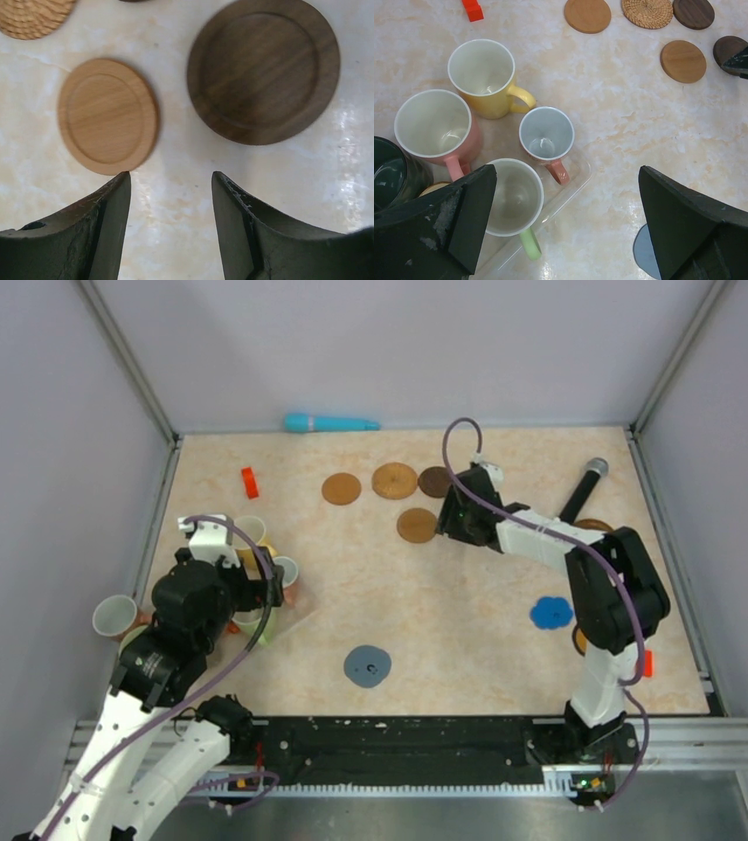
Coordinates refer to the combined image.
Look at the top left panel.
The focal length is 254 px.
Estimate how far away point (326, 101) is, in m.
0.148
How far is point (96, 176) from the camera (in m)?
0.214
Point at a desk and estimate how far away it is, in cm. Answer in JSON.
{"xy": [181, 151], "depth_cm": 18.6}
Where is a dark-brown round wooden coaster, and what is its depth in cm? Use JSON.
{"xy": [263, 70], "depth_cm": 15.6}
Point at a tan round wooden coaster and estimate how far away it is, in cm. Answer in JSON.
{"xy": [107, 116], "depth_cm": 19.5}
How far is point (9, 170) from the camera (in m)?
0.246
